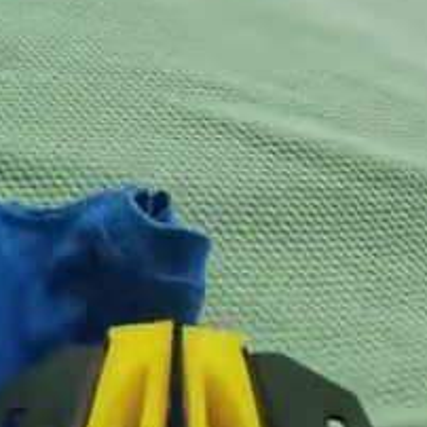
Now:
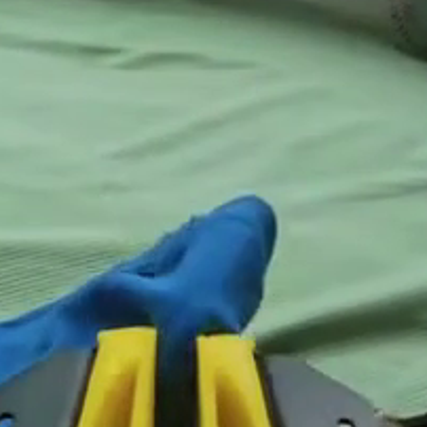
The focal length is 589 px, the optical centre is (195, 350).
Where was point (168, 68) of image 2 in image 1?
out of view
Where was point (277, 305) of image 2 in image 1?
out of view
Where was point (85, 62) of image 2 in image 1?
out of view
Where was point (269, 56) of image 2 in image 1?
out of view
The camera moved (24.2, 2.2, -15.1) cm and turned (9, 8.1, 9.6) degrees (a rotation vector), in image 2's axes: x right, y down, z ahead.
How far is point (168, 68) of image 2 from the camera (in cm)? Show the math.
Match in image 1: out of view, so can't triangulate
Estimated depth ≈ 90.3 cm
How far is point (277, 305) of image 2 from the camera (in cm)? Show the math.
Match in image 1: out of view, so can't triangulate
Estimated depth ≈ 56.8 cm
